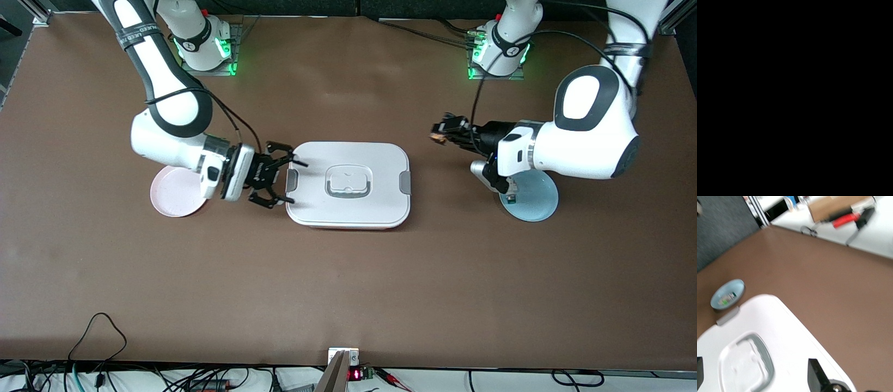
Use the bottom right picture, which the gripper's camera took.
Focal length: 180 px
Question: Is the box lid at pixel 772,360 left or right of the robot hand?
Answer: Right

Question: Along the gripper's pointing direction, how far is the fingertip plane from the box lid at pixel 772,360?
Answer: 4.2 in

